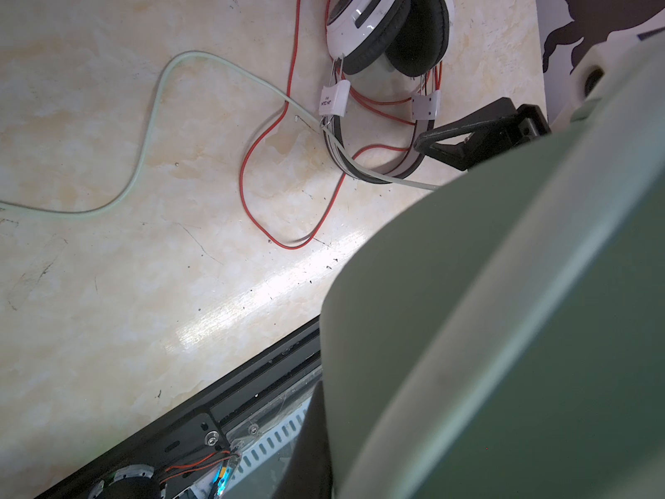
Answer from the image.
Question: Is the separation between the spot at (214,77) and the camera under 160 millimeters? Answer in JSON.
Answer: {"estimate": false}

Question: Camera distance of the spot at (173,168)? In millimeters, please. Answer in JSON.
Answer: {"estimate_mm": 290}

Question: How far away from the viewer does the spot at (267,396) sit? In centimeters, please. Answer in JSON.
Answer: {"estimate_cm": 37.4}

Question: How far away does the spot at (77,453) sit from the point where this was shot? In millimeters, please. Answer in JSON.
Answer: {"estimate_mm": 296}

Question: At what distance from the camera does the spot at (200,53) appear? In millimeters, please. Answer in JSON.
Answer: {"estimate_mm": 282}

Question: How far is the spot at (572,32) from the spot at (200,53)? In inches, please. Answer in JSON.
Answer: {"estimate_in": 27.1}

